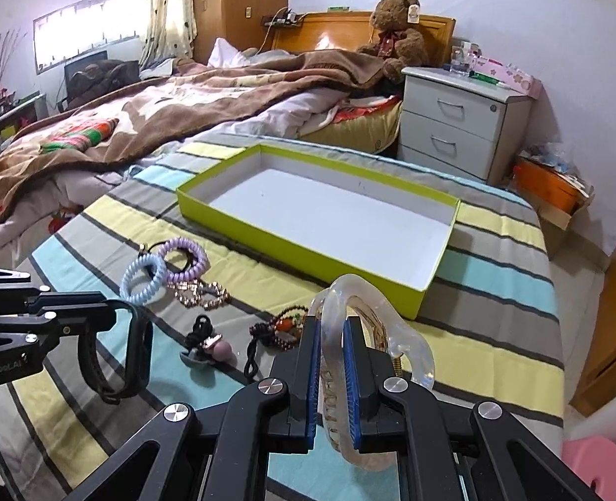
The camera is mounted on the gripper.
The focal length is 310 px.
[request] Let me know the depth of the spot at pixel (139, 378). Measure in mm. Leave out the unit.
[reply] 146
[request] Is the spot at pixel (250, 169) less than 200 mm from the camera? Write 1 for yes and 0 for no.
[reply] 0
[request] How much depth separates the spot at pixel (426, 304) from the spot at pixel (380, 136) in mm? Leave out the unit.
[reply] 825
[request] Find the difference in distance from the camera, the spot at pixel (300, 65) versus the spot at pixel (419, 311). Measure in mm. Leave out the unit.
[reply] 1024
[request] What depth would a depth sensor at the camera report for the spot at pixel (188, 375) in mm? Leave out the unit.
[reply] 190
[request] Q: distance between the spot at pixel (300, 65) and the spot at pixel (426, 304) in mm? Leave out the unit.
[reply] 1375
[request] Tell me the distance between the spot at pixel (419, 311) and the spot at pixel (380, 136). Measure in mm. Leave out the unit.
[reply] 973
